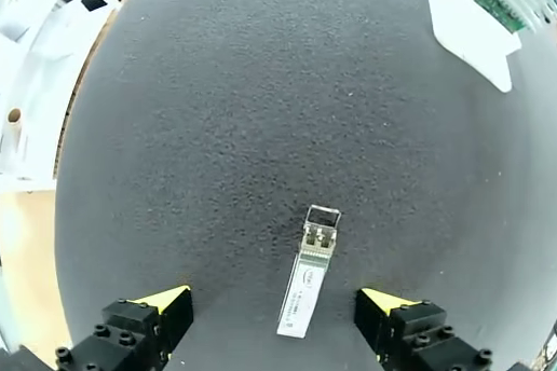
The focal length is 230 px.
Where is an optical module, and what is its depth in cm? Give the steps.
Location: (309, 271)
Endpoints: (292, 268), (324, 276)
Span in the image = √((324 − 292)² + (276 − 268)²) = 33 px
Actual span ≈ 1.5 cm
Depth = focal length × actual span ÷ span in the image = 230 × 1.5 ÷ 33 = 10.5 cm
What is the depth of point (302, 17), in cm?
9.3
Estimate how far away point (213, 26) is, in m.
0.10
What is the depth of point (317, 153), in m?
0.10
